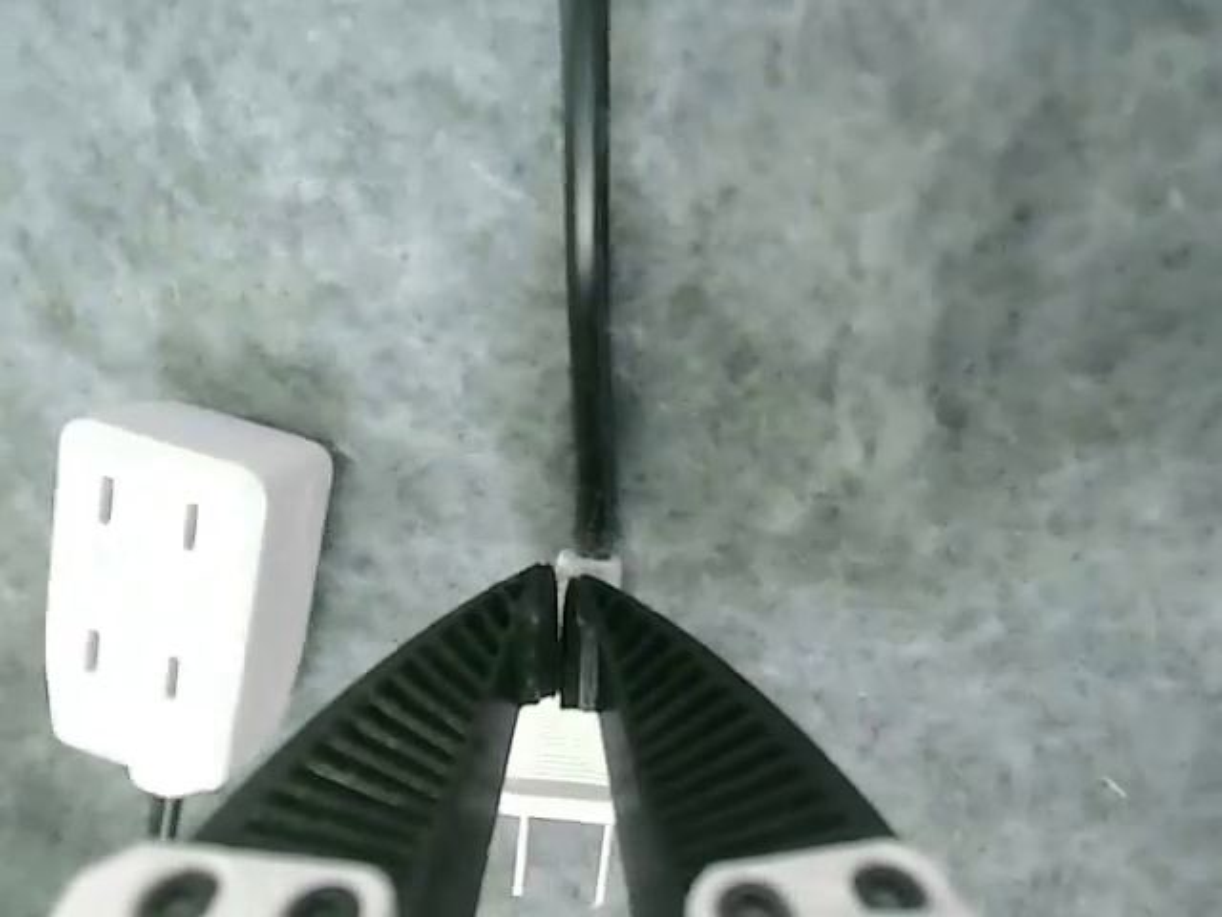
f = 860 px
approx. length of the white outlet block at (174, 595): 5.8 cm
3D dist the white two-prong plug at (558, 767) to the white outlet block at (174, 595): 5.7 cm
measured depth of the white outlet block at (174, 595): 11.1 cm
